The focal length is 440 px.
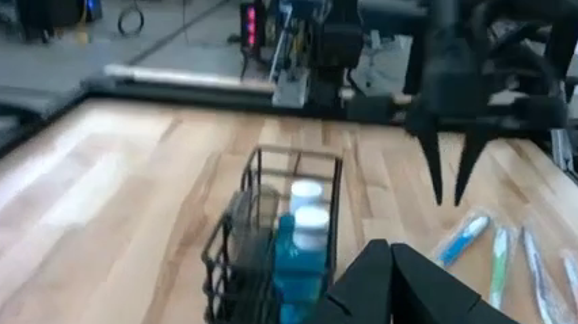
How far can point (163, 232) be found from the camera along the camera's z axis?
408mm

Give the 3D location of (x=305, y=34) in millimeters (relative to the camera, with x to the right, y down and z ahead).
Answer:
(27, -185, 655)

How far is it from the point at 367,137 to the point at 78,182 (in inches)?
14.13

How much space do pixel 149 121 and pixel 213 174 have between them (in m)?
0.15

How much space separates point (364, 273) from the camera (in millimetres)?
83

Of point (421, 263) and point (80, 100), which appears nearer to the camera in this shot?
point (421, 263)

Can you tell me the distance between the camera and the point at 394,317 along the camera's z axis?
88 millimetres

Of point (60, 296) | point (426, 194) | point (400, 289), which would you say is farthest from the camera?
point (426, 194)

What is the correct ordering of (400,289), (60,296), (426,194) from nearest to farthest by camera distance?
(400,289), (60,296), (426,194)

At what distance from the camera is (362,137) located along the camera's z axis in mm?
619

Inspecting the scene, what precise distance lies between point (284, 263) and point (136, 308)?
5.15 inches

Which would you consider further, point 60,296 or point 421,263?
point 60,296

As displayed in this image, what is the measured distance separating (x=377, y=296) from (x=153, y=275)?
1.045 ft

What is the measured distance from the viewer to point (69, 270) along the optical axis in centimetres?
35.4

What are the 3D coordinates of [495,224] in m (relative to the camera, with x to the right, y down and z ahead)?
(0.223, 0.067, 0.446)

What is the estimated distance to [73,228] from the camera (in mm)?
397

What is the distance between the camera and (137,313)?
0.33 metres

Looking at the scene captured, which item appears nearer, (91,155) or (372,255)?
(372,255)

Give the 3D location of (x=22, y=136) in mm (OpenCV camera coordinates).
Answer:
(-278, -26, 507)

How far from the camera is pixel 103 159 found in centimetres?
49.9

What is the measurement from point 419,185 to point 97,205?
34.4cm

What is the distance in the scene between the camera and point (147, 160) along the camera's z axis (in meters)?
0.51

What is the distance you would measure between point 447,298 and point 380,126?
0.60 meters
